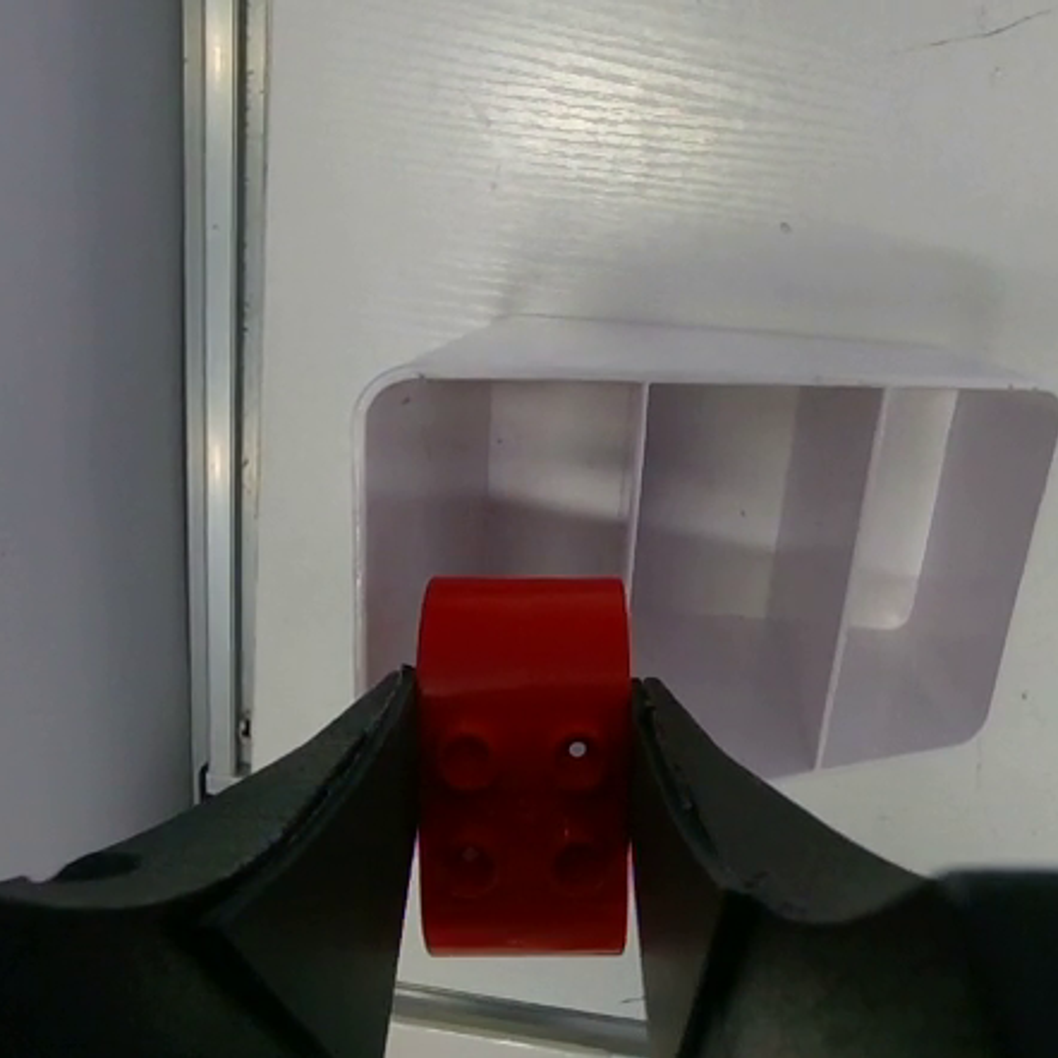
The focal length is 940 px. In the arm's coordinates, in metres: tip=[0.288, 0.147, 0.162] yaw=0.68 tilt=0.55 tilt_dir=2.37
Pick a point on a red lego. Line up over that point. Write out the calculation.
Red lego: pixel (525, 767)
Where the gripper would land: (524, 691)
Error right in the picture ≈ 0.001 m
Error up in the picture ≈ -0.007 m
Picture right, in the arm's axes = (cos(yaw), sin(yaw)) = (cos(0.68), sin(0.68)) = (0.778, 0.629)
Picture up, in the arm's axes = (-sin(yaw), cos(yaw)) = (-0.629, 0.778)
Move = error right · picture right + error up · picture up = 0.001 · (0.778, 0.629) + (-0.007) · (-0.629, 0.778) = (0.005, -0.005) m
New position = tip + move = (0.288, 0.147) + (0.005, -0.005) = (0.293, 0.142) m
Length of the move = √(0.005² + (-0.005)²) = 0.007 m
Lined up before moving (within 0.02 m)? 0.007 < 0.02, so yes
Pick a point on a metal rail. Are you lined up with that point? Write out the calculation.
Metal rail: pixel (216, 360)
Where the gripper would land: (524, 691)
Error right in the picture ≈ -0.122 m
Error up in the picture ≈ 0.033 m
Picture right, in the arm's axes = (cos(yaw), sin(yaw)) = (cos(0.68), sin(0.68)) = (0.778, 0.629)
Picture up, in the arm's axes = (-sin(yaw), cos(yaw)) = (-0.629, 0.778)
Move = error right · picture right + error up · picture up = -0.122 · (0.778, 0.629) + 0.033 · (-0.629, 0.778) = (-0.116, -0.051) m
New position = tip + move = (0.288, 0.147) + (-0.116, -0.051) = (0.172, 0.096) m
Length of the move = √((-0.116)² + (-0.051)²) = 0.127 m
Lined up (within 0.02 m)? 0.127 ≥ 0.02, so no
